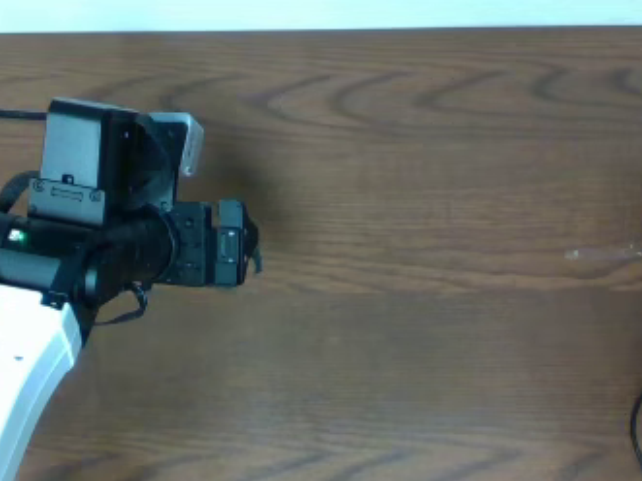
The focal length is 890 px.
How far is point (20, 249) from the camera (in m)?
0.517
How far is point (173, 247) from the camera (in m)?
0.670
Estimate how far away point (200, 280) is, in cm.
67.4
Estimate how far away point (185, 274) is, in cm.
67.9
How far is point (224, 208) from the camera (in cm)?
68.4
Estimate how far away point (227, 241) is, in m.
0.681
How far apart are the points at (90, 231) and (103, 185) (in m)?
0.061
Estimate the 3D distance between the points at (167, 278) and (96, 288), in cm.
15.9
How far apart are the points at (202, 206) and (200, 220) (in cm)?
1.0
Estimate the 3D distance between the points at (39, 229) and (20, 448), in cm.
13.1
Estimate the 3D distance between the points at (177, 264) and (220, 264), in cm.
3.3
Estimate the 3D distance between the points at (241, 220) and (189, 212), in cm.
4.1
